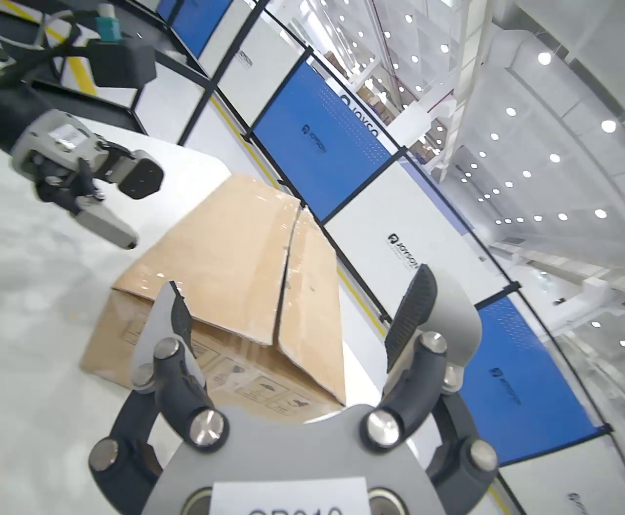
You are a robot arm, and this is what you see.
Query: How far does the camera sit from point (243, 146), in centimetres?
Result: 242.8 centimetres
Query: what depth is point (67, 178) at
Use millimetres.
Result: 180 millimetres
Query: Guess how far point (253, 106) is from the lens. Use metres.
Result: 2.740 metres
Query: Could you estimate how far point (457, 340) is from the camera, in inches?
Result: 3.2 inches
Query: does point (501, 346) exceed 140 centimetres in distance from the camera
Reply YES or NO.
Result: YES
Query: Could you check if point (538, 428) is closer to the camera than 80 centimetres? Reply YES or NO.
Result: NO
